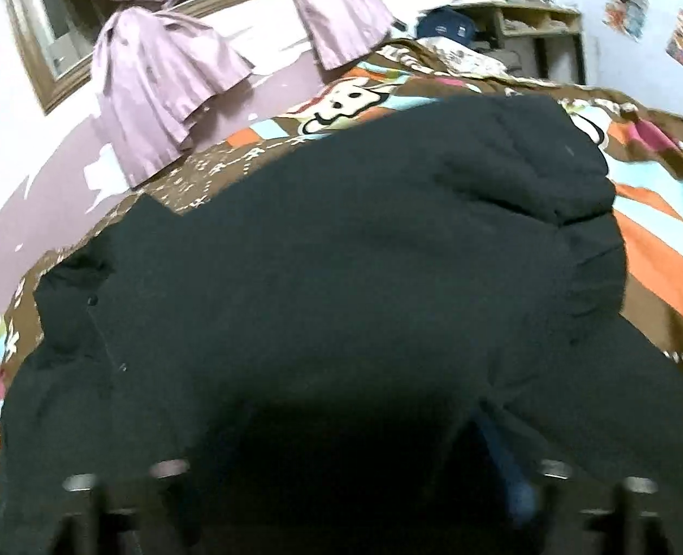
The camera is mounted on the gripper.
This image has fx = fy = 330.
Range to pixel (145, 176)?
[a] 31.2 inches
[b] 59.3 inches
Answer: [a]
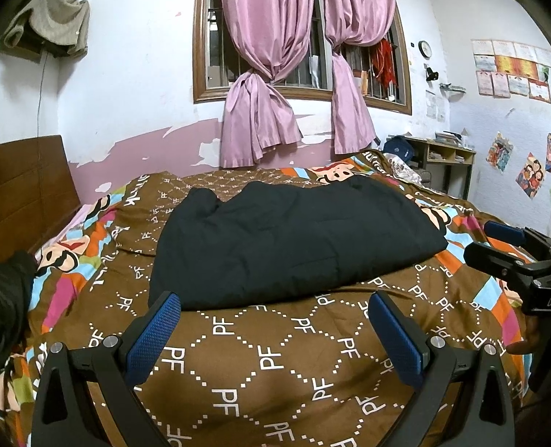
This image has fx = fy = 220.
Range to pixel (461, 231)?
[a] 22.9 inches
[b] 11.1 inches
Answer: [a]
